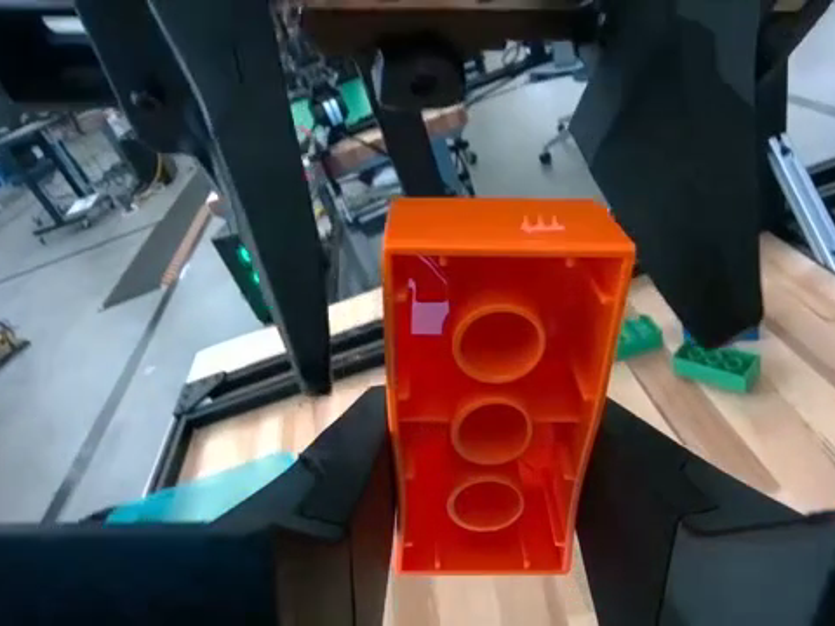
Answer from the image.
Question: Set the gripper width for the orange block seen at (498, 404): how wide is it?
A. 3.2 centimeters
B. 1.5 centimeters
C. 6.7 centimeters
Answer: A

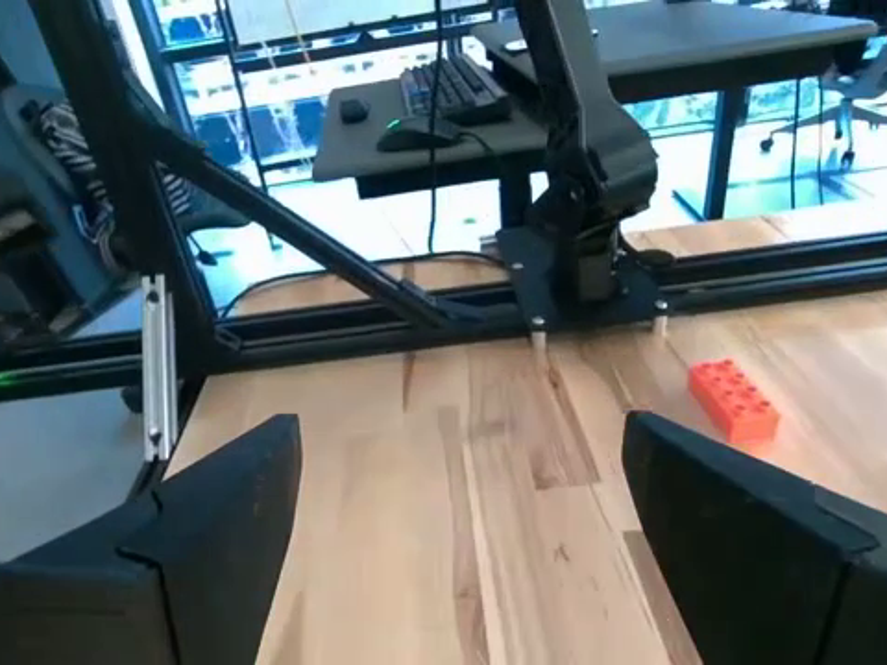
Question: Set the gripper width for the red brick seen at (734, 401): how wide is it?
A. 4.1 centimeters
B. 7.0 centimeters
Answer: A

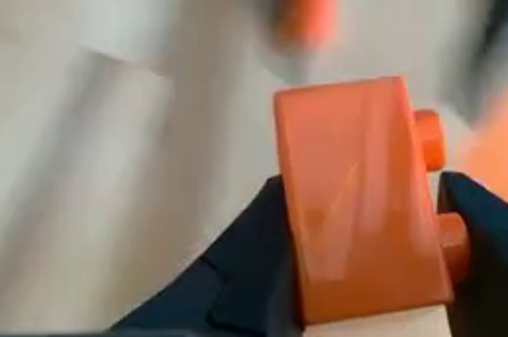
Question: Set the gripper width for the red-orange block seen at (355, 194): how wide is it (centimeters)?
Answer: 2.1 centimeters.

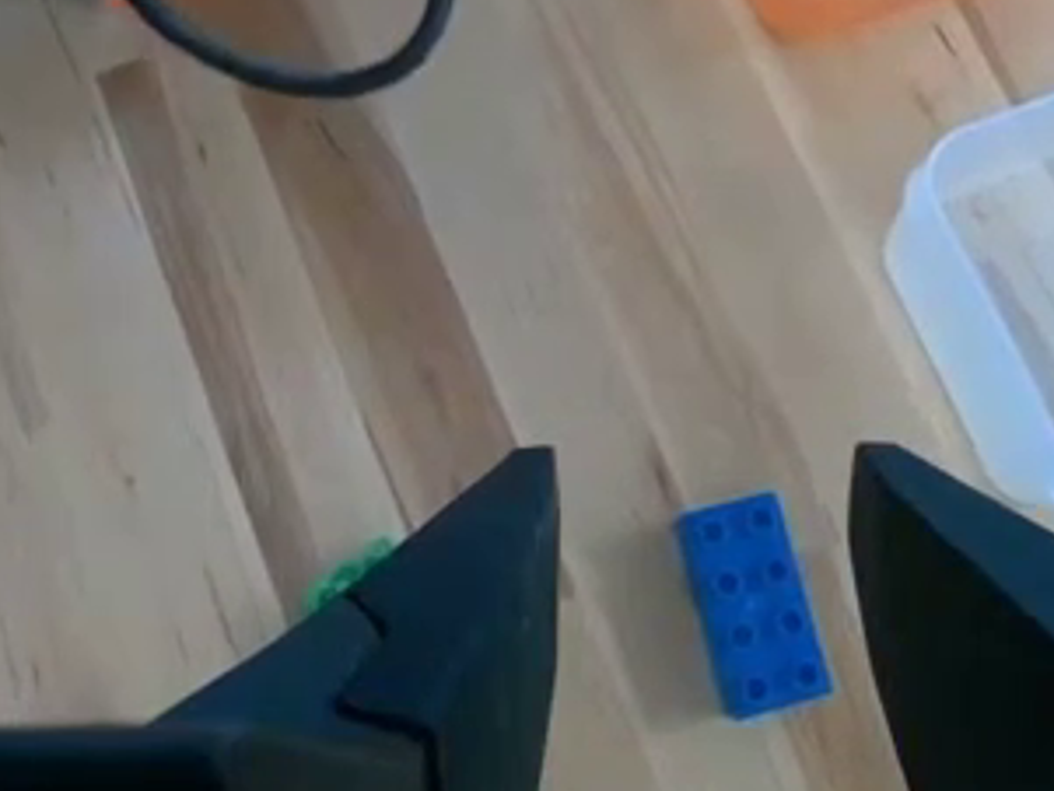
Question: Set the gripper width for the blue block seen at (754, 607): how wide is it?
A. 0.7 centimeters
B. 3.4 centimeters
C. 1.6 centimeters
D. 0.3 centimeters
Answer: B

